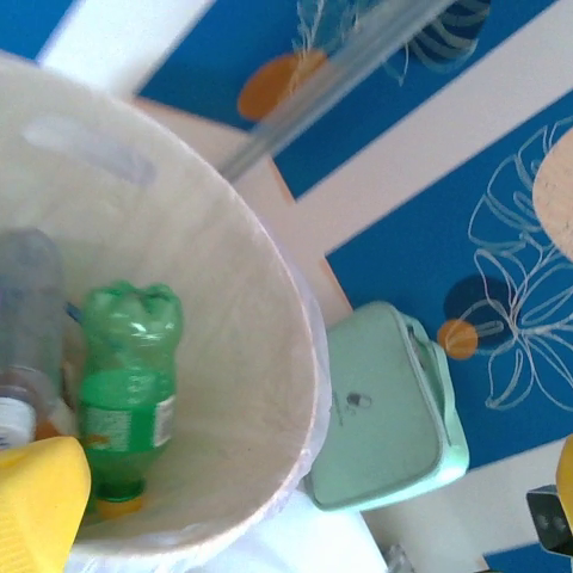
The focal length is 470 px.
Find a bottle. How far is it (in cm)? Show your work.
Pixel: (130, 325)
Endpoints: (124, 513), (134, 288)
Size in pixels = √((134 − 124)² + (513 − 288)²) = 225 px
Actual size ≈ 14.3 cm
Depth = focal length × actual size / size in pixels = 470 × 14.3 / 225 = 29.9 cm
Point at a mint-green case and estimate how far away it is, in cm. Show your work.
Pixel: (396, 442)
Endpoints: (350, 317), (395, 501)
Size in pixels = √((395 − 350)² + (501 − 317)²) = 189 px
Actual size ≈ 25.9 cm
Depth = focal length × actual size / size in pixels = 470 × 25.9 / 189 = 64.4 cm
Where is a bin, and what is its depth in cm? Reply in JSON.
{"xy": [35, 149], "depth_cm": 29.3}
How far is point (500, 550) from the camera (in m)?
0.70
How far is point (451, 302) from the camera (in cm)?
71.7
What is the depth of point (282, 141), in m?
0.83
